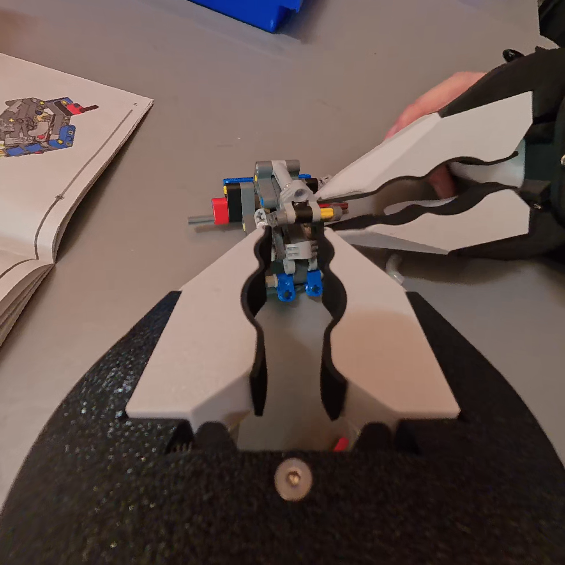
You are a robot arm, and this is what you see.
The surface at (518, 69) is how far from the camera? About 120 millimetres.
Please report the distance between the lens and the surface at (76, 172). About 179 millimetres.
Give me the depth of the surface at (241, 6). About 255 millimetres.
